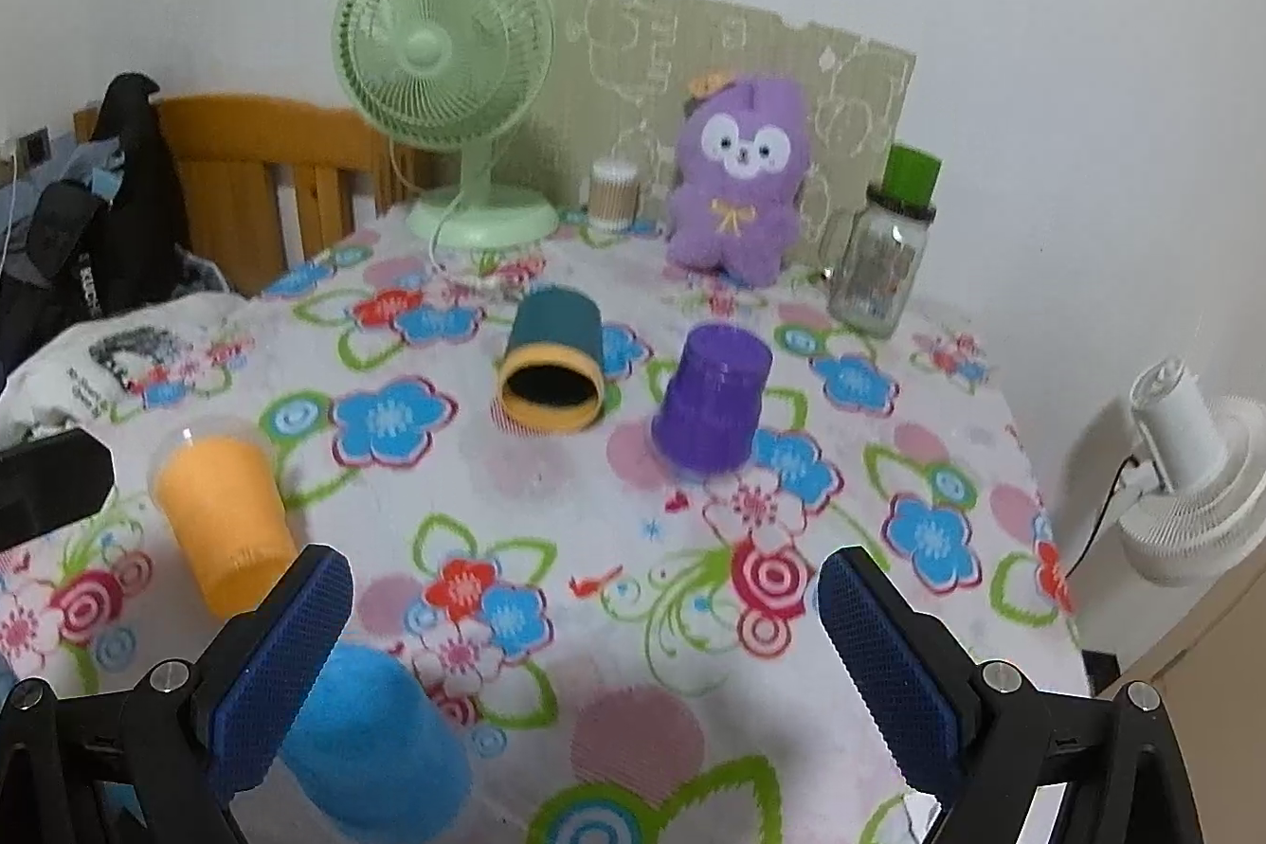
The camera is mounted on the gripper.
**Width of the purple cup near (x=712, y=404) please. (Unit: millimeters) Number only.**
57

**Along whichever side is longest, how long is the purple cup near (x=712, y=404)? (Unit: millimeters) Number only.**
93

